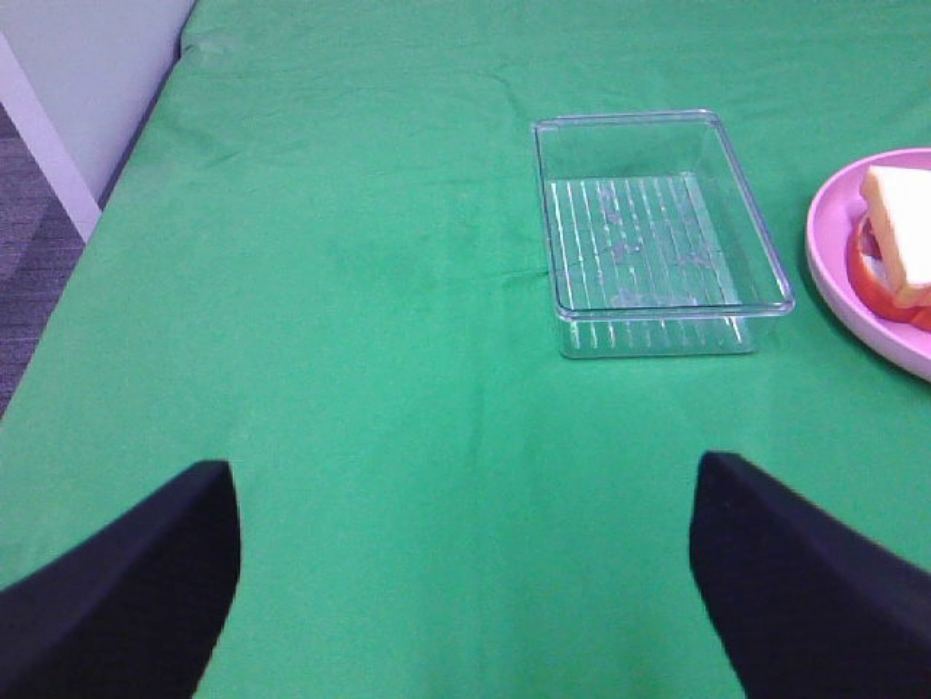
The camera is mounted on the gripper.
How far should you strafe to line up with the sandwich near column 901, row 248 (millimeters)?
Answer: That's 260 mm right.
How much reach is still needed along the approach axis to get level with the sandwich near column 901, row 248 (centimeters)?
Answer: Roughly 30.5 cm ahead of the tips.
